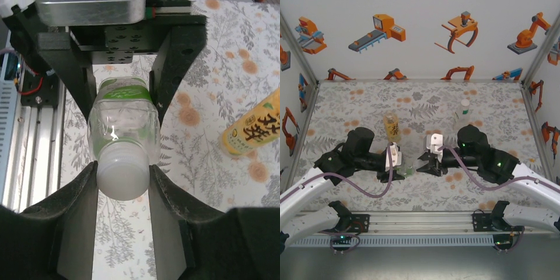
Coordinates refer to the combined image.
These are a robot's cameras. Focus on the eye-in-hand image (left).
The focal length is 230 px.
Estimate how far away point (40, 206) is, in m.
0.079
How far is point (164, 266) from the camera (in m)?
0.088
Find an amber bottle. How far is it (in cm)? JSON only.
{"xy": [266, 126], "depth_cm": 33.6}
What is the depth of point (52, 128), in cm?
43.9
